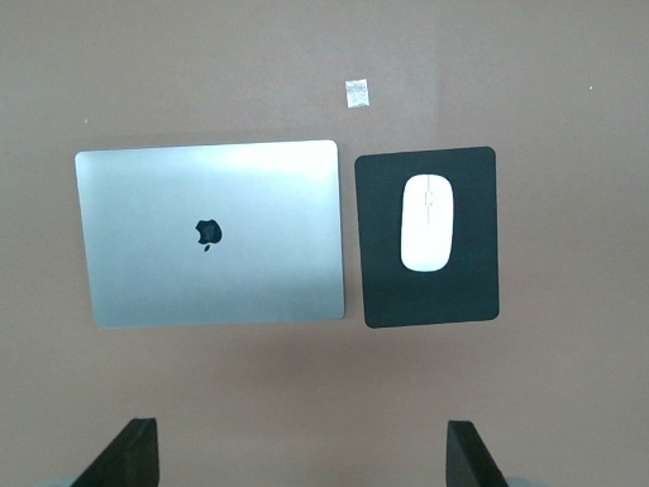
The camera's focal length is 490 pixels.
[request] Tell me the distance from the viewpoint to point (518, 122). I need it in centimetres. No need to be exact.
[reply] 56cm
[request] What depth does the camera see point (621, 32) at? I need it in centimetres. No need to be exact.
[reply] 54cm
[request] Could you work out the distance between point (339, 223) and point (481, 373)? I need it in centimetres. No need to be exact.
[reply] 26cm
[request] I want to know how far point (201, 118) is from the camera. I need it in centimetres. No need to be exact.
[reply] 57cm
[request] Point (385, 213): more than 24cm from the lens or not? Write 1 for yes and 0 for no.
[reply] 1
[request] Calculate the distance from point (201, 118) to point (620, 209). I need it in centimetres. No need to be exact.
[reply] 50cm
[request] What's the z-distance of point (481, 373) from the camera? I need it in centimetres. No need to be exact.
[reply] 60cm
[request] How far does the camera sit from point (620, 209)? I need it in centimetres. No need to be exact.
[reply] 57cm
